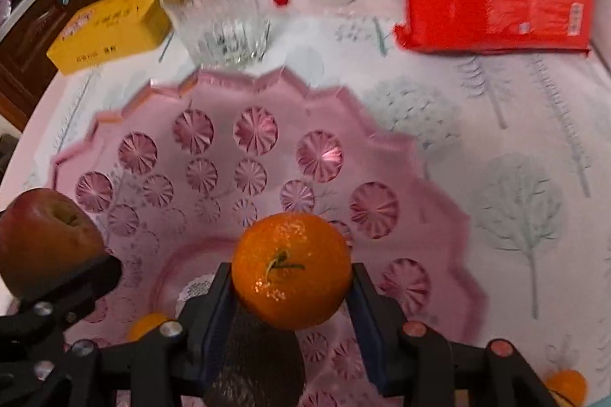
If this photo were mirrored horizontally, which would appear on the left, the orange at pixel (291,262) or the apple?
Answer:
The orange.
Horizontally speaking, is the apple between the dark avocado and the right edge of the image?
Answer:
No.
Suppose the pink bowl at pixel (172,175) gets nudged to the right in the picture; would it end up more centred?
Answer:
Yes.
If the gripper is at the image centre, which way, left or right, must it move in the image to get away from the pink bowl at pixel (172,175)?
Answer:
Right.
